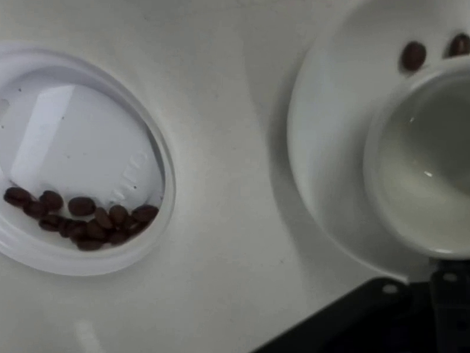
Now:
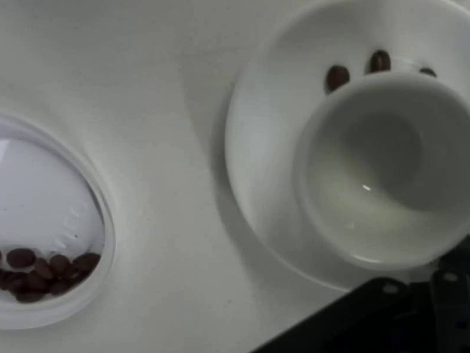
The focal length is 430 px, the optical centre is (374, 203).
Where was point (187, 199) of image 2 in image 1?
[246, 155]
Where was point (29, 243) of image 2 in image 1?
[90, 192]
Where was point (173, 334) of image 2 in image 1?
[224, 291]
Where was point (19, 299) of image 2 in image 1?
[79, 247]
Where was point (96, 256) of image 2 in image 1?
[154, 209]
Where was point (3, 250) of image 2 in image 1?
[65, 198]
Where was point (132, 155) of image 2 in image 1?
[194, 107]
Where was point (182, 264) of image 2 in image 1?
[237, 221]
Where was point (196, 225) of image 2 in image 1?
[253, 182]
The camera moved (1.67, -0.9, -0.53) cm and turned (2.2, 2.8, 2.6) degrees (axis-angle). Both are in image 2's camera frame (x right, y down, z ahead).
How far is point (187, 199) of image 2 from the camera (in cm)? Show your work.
Match in image 1: (246, 155)
Lens distortion: small
Without the rotation = (246, 155) rotated by (-2.2, -2.8, -2.6) degrees = (222, 177)
Disparity in x = 222 − 187 = 35 px
Pixels from centre = 222 − 374 = -152 px
Depth = (focal length × move right − pixels from centre × move ahead) / disparity = (430 × 1.67 − (-152) × (-0.53)) / 35 = (718.1 − 80.56) / 35 = 637.54 / 35 = 18.2 cm
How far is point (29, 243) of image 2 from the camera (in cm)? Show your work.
Match in image 1: (90, 192)
Lens distortion: small
Without the rotation = (90, 192) rotated by (-2.2, -2.8, -2.6) degrees = (59, 222)
Disparity in x = 59 − 29 = 30 px
Pixels from centre = 59 − 374 = -315 px
Depth = (focal length × move right − pixels from centre × move ahead) / disparity = (430 × 1.67 − (-315) × (-0.53)) / 30 = (718.1 − 166.95) / 30 = 551.15 / 30 = 18.4 cm
